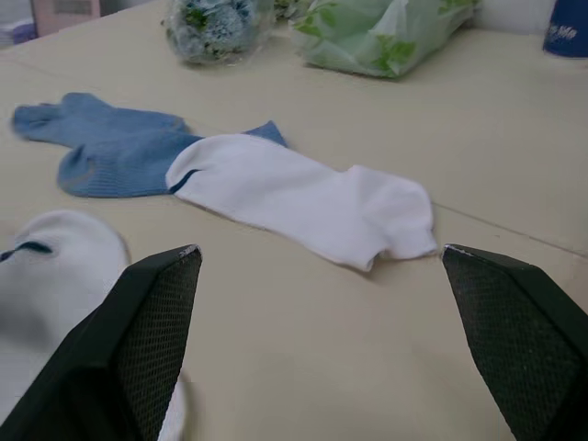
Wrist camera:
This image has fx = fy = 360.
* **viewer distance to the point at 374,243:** 23 cm
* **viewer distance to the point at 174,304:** 8 cm
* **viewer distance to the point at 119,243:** 25 cm
